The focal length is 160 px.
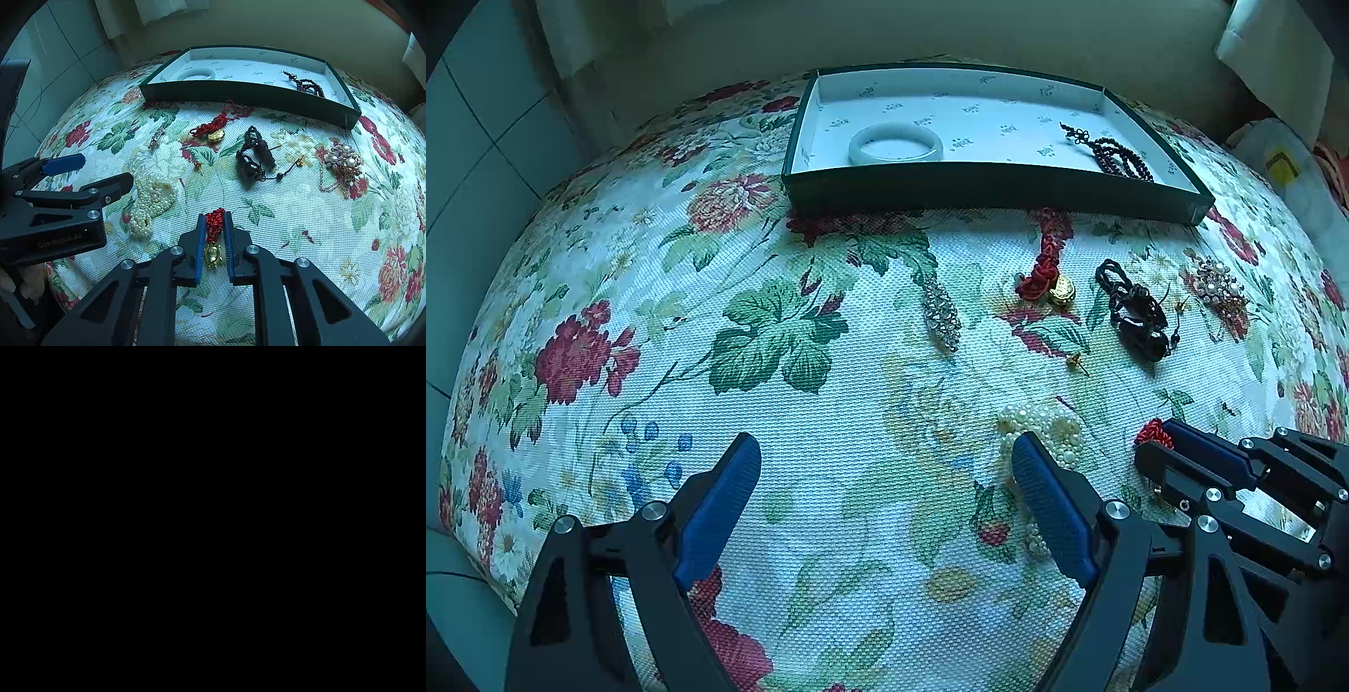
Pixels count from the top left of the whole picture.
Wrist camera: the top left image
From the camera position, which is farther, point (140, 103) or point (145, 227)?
point (140, 103)

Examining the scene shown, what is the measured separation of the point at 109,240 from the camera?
0.128 metres

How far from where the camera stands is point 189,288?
0.104 m

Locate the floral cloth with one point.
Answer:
(319, 239)

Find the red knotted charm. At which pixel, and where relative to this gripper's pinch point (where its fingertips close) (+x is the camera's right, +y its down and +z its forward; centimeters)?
(214, 223), offset (-0.1, -0.2, -0.9)

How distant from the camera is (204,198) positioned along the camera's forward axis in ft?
0.466

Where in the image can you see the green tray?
[247,92]

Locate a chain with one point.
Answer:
[343, 159]

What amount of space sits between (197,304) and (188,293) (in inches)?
0.45

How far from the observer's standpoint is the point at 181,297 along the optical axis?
0.328 ft

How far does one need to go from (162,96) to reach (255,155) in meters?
0.174

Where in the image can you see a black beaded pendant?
[253, 159]

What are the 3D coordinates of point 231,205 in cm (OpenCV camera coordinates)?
(1.4, 2.3, 13.6)

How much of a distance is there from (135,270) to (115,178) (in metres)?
0.074

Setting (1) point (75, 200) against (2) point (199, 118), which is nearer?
(1) point (75, 200)

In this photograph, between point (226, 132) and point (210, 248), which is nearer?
point (210, 248)

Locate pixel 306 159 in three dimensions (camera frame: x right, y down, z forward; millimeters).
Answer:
(95, -19, 150)

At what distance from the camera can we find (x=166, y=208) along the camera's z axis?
0.455ft

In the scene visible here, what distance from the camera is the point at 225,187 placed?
145 mm

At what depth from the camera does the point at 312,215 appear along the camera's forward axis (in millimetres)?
121

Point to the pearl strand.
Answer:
(151, 201)

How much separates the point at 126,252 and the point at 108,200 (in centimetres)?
6.0

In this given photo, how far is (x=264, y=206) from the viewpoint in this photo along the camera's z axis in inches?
5.19
